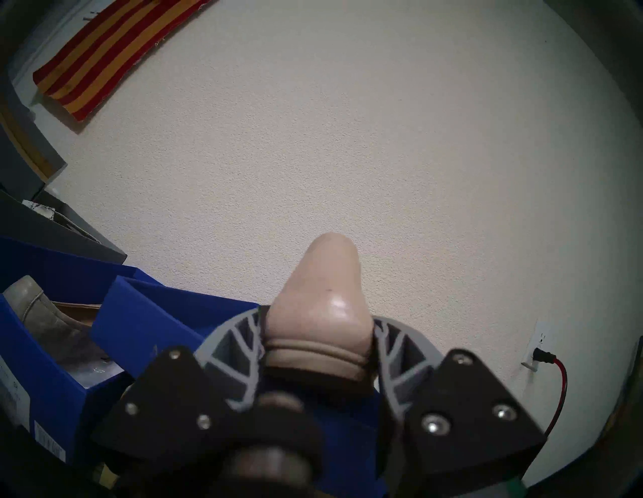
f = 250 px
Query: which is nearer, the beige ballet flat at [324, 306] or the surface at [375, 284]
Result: The beige ballet flat at [324, 306]
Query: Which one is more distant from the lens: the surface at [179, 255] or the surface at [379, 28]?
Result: The surface at [379, 28]
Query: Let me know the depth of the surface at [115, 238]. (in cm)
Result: 40.4 cm
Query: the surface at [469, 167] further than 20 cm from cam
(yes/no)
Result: Yes
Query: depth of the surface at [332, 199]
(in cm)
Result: 46.4 cm
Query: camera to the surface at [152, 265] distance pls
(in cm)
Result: 40.7 cm
